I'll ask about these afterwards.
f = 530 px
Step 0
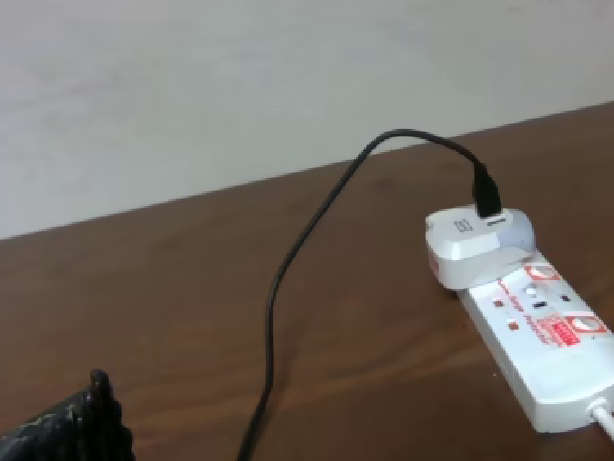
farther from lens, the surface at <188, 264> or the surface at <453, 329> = the surface at <188, 264>
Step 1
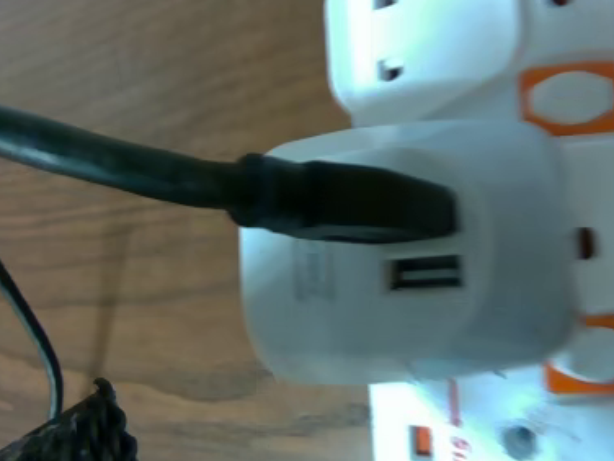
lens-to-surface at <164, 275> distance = 20.8 centimeters
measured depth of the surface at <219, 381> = 19.0 centimeters
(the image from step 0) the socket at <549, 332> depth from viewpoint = 28.8 centimeters
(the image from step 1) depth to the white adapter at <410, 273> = 8.9 centimeters
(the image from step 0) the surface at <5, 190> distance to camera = 61.7 centimeters
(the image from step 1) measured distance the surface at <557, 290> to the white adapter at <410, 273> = 2.4 centimeters
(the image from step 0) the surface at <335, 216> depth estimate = 52.0 centimeters
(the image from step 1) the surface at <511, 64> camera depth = 11.0 centimeters
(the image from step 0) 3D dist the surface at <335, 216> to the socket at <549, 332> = 26.6 centimeters
